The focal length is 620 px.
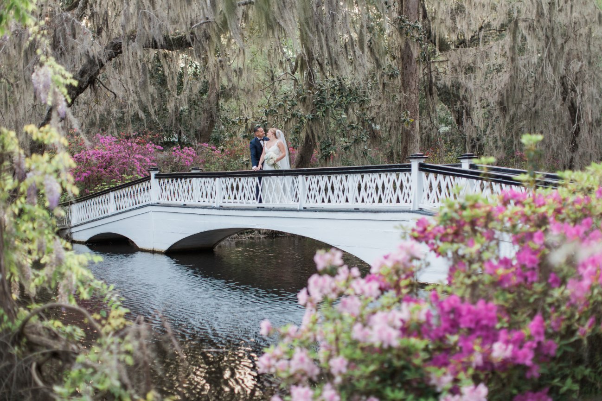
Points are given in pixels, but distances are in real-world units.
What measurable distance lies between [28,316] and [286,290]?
21.8ft

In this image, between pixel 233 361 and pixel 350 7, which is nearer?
pixel 233 361

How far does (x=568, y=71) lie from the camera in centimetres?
1516

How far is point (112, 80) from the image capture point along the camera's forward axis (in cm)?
1545

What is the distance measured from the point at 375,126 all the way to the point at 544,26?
483 cm

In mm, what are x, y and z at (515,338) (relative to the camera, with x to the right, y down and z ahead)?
(1057, 683, 3074)

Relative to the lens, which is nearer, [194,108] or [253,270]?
[253,270]

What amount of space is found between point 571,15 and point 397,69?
426 cm

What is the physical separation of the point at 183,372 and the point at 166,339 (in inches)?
59.4

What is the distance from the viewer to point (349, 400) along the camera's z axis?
3.17 meters

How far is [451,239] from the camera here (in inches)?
144

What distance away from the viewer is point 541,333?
313 cm

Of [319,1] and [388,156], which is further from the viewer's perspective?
[388,156]

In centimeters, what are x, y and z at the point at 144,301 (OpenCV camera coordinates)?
(-232, 150, 926)

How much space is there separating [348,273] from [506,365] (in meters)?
0.93

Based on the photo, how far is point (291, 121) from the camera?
51.5 feet

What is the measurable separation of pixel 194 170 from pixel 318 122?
3296 millimetres

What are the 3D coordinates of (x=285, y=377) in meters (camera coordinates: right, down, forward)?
(-0.08, 0.92, 3.22)

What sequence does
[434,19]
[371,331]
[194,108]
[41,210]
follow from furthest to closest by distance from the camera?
1. [194,108]
2. [434,19]
3. [41,210]
4. [371,331]

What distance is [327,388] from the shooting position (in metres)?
2.95

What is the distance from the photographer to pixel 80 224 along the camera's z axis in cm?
1736

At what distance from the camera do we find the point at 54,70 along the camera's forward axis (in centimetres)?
424

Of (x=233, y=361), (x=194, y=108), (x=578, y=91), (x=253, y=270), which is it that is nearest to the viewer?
(x=233, y=361)
